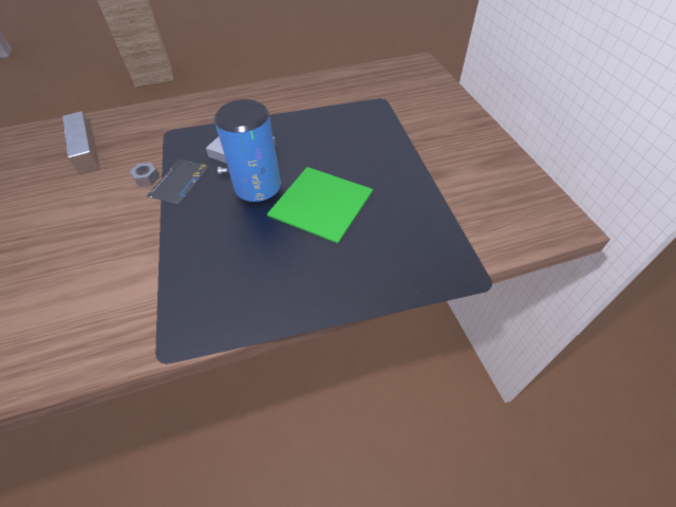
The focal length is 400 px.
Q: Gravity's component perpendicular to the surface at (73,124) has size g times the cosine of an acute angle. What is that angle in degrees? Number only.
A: 0
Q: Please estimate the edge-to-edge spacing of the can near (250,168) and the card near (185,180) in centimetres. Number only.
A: 5.8
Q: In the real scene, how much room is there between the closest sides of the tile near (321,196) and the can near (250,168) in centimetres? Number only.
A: 1.0
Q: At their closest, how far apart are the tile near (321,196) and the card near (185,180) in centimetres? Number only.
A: 12.7
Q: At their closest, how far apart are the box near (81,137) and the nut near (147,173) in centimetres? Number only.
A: 6.5
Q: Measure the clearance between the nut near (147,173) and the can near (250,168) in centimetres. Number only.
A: 11.8
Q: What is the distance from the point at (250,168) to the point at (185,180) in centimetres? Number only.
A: 14.0
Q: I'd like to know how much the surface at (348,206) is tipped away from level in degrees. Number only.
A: 0
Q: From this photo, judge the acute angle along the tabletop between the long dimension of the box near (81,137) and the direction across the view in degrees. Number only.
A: 64
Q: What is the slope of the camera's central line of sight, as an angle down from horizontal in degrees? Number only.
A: 52
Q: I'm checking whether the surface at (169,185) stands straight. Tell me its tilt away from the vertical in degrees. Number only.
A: 90
